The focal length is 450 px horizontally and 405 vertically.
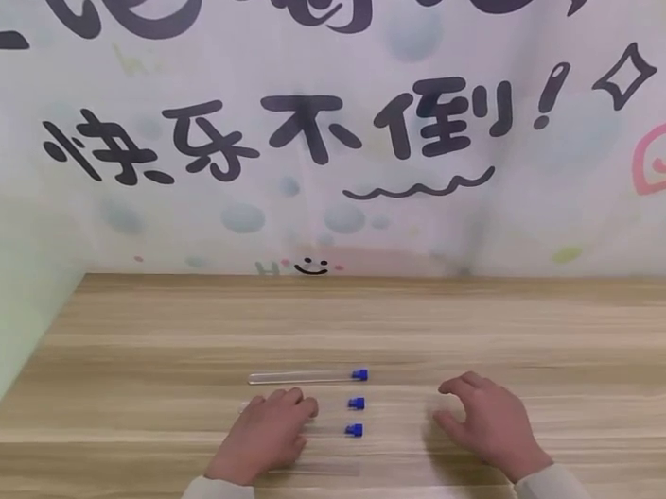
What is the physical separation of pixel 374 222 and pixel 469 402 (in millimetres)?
314

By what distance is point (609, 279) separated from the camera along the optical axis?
720 mm

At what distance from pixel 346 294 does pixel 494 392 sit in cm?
32.3

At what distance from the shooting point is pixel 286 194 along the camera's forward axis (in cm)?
63.1

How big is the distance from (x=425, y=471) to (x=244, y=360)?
291 millimetres

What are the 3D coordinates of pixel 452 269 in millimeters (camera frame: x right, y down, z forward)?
(198, 36, 730)

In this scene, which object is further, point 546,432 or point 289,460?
point 546,432

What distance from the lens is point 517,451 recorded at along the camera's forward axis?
403 mm

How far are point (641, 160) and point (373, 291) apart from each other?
0.432m

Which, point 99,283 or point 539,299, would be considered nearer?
point 539,299

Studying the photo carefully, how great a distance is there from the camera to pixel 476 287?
2.375 feet

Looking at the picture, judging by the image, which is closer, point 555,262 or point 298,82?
point 298,82

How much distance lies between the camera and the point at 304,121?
537mm

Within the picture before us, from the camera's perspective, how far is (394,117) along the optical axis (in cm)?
51.3

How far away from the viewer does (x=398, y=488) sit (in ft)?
1.629

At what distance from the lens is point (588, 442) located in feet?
1.692

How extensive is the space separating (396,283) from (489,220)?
19.2cm

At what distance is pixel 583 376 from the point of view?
58.9 centimetres

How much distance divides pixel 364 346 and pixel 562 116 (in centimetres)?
41.7

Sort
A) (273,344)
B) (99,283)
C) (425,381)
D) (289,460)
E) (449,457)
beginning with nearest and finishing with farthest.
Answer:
(289,460) < (449,457) < (425,381) < (273,344) < (99,283)

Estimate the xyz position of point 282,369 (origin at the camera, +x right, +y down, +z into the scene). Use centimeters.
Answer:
(-6.9, 18.2, 62.5)

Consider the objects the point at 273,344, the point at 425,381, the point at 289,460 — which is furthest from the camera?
the point at 273,344

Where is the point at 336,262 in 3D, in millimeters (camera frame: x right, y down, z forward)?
(7, 25, 742)
